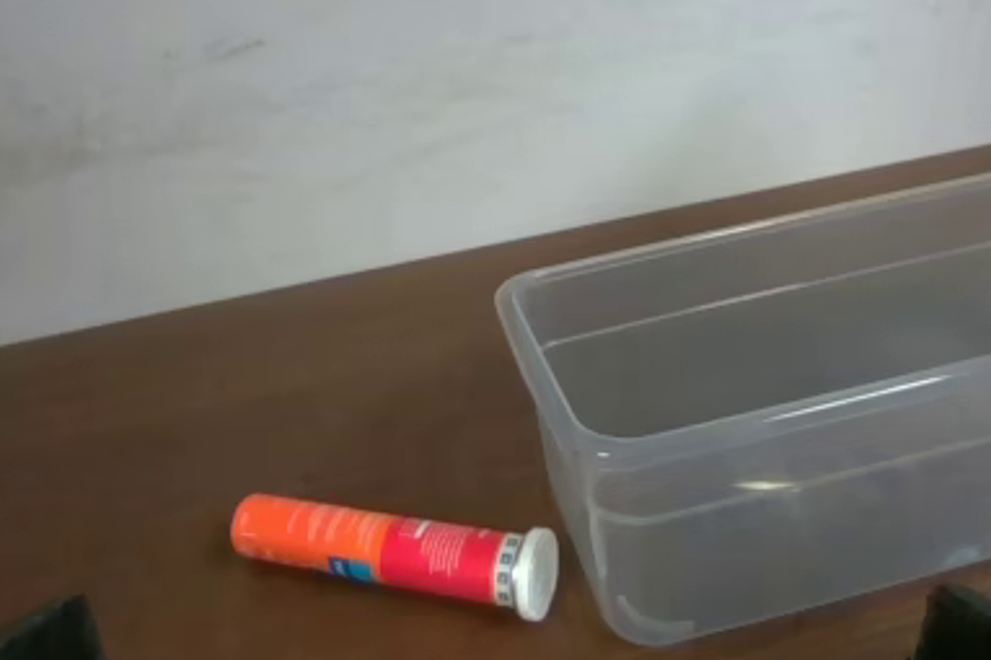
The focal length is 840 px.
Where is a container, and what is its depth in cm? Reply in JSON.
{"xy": [873, 389], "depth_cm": 26.5}
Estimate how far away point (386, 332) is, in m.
0.545
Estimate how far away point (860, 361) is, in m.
0.411
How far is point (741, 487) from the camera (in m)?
0.278
